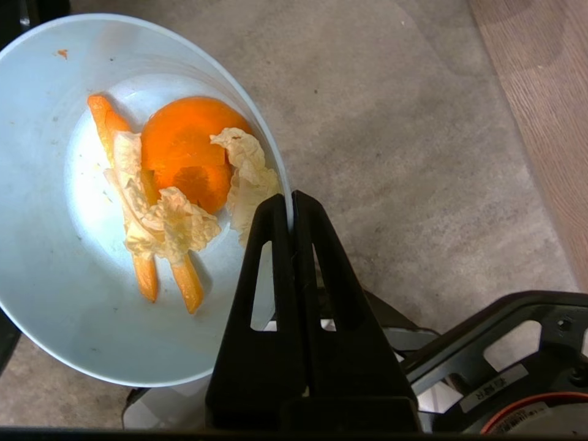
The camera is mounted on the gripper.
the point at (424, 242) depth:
76.6 cm
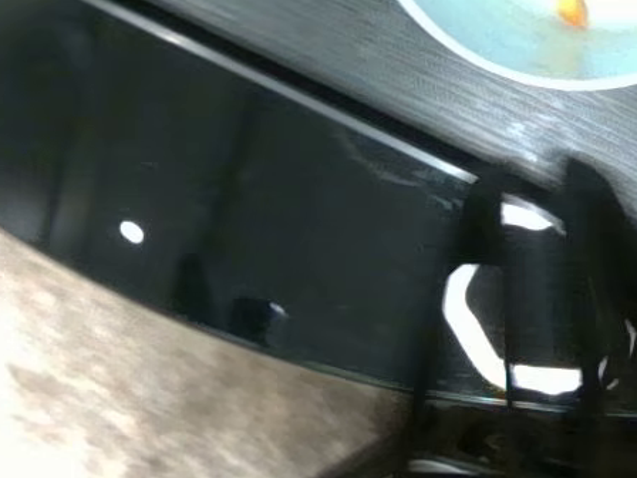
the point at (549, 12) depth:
26.6 cm
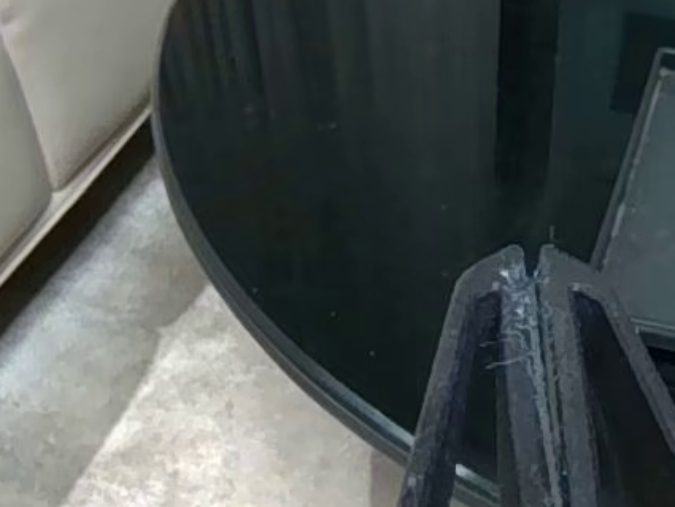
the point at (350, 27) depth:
73.9 cm
